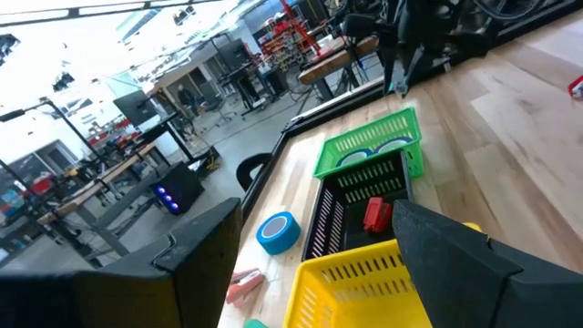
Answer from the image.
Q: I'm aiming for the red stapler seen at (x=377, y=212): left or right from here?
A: The red stapler seen at (x=377, y=212)? right.
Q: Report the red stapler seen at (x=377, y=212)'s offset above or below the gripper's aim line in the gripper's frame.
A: Shift 11.0 centimeters down.
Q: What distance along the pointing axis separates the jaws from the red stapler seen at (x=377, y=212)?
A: 20.5 centimeters in the pointing direction.
